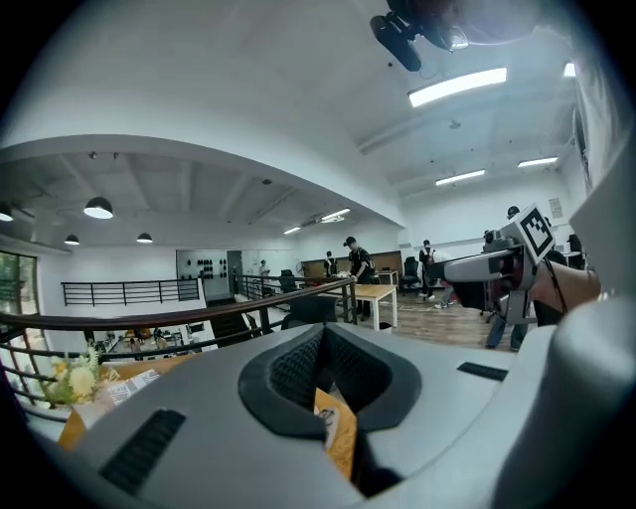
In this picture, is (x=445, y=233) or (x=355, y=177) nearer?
(x=355, y=177)

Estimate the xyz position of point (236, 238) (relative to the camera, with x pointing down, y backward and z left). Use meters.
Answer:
(-0.663, -6.407, 3.937)

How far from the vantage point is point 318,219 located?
6152 millimetres

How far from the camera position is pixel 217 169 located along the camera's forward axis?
3.157 meters

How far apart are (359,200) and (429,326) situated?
2.743 meters

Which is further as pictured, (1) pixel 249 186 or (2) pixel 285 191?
(2) pixel 285 191

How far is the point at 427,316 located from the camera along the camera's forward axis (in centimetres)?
274.8

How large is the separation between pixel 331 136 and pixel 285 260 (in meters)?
5.653

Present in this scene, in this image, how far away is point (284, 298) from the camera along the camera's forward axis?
4.319 feet

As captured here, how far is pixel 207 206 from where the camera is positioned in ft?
15.991

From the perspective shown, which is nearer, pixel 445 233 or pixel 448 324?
pixel 448 324

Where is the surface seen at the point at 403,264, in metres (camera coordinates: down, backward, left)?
(0.476, -5.237, -3.130)

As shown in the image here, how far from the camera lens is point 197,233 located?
5239 mm

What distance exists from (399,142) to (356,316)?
3.751 meters

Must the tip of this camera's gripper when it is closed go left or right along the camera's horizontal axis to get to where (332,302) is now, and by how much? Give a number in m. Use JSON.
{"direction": "right", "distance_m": 0.063}

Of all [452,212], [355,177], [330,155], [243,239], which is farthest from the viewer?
[243,239]

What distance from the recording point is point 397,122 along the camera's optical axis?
88.02 inches

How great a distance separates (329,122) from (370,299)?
3.088 metres

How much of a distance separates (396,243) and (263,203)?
5340 mm

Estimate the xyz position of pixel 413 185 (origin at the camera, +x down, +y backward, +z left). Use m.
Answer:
(-2.235, -4.297, -3.094)

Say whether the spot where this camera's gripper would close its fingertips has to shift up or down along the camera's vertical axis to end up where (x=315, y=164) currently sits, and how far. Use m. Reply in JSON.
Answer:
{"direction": "up", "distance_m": 1.226}

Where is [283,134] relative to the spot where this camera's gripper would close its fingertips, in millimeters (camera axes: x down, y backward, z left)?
(-1460, -1386, 452)

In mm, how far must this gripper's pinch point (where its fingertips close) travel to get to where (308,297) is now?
962

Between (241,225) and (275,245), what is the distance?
187.9 cm

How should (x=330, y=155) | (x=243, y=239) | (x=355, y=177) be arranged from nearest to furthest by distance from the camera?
1. (x=330, y=155)
2. (x=355, y=177)
3. (x=243, y=239)

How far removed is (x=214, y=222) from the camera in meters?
5.717

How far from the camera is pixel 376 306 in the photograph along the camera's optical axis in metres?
2.051
